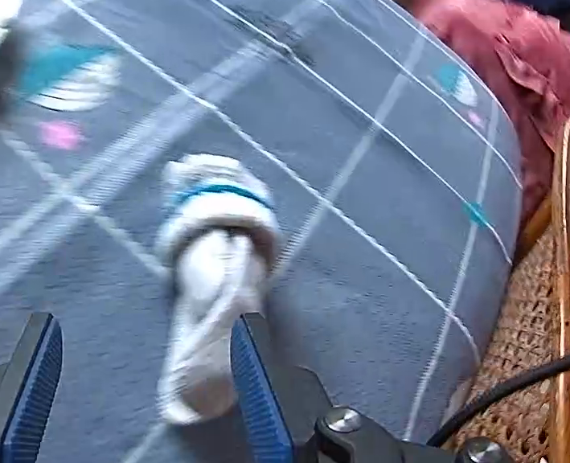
Which sits further from the lens, the spot at pixel column 166, row 244 or the spot at pixel column 356, row 194?
(A) the spot at pixel column 166, row 244
(B) the spot at pixel column 356, row 194
Answer: (B) the spot at pixel column 356, row 194
How far away from the viewer does the spot at pixel column 55, row 112 sit?
(A) 0.113 metres
(B) 0.052 metres
(C) 0.243 metres
Answer: (C) 0.243 metres
depth from camera for the spot at pixel column 304, row 8
(A) 0.420 metres
(B) 0.217 metres
(C) 0.058 metres
(D) 0.112 metres
Answer: (A) 0.420 metres
Can you tell how far the spot at pixel column 95, row 70 is from the camera?
(A) 0.668 metres
(B) 1.051 metres
(C) 0.425 metres
(D) 0.270 metres
Answer: (D) 0.270 metres
Depth to the spot at pixel column 73, row 264, please.
(A) 0.404 metres
(B) 0.207 metres
Answer: (B) 0.207 metres
Tell me the distance from the viewpoint to the spot at pixel column 269, row 56.
(A) 1.052 metres
(B) 0.733 metres
(C) 0.510 metres
(D) 0.355 metres
Answer: (D) 0.355 metres
Roughly how far is the spot at pixel column 269, row 56 from the spot at pixel column 73, row 264 in the actual scene?
(A) 0.225 metres
(B) 0.422 metres
Answer: (A) 0.225 metres
